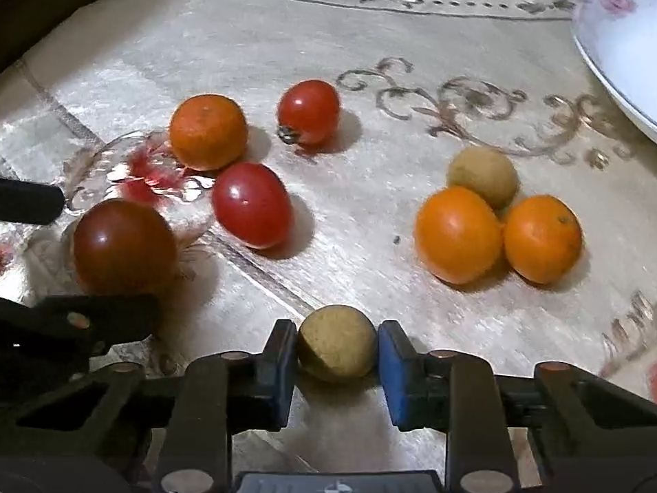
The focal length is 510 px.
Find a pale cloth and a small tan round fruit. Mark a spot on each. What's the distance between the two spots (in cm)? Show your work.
Pale cloth: pixel (215, 48), depth: about 27.8 cm
Small tan round fruit: pixel (483, 177), depth: about 18.1 cm
Gap across the image: about 14.8 cm
Depth gap = 27.8 - 18.1 = 9.7 cm
Straight-line distance = sqrt(gap across the image^2 + depth gap^2) = sqrt(14.8^2 + 9.7^2) = 17.7 cm
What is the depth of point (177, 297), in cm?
18.4
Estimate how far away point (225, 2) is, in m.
0.307
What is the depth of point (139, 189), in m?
0.217
